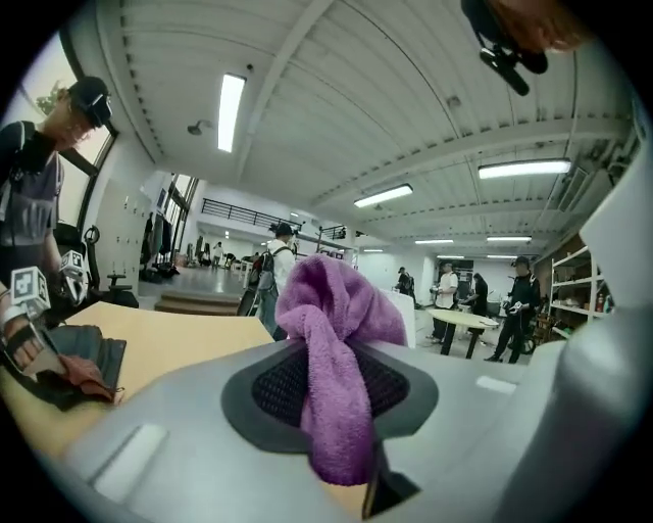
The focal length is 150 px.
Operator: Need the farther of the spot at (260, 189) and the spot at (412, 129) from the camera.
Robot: spot at (260, 189)
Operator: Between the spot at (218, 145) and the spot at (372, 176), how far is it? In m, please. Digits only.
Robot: 2.34
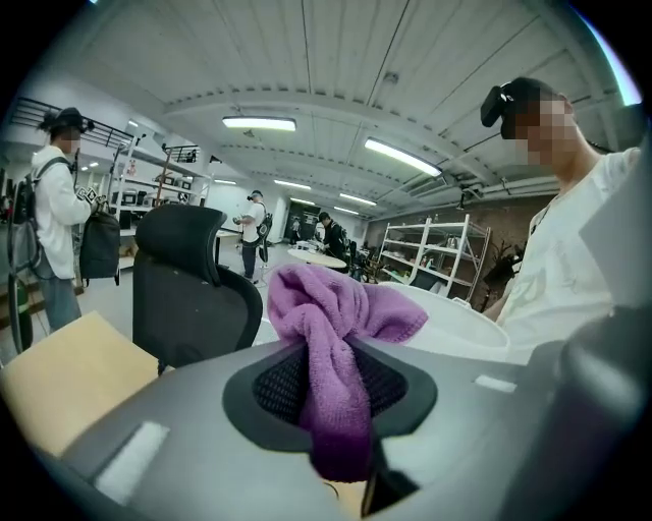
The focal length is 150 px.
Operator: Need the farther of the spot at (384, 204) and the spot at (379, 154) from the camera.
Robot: spot at (384, 204)
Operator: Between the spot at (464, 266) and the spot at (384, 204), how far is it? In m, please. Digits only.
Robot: 3.43
